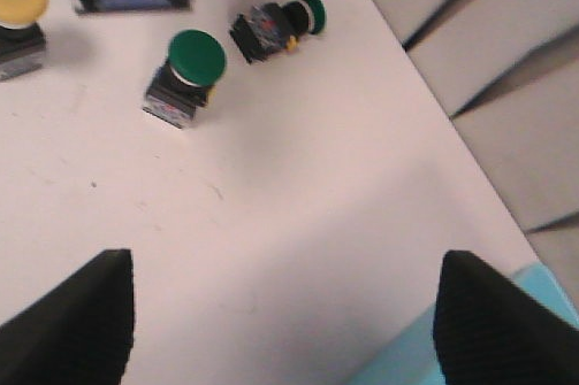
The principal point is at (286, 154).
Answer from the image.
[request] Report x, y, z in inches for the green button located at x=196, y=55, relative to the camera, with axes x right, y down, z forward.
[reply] -2.3, -2.5, 14.3
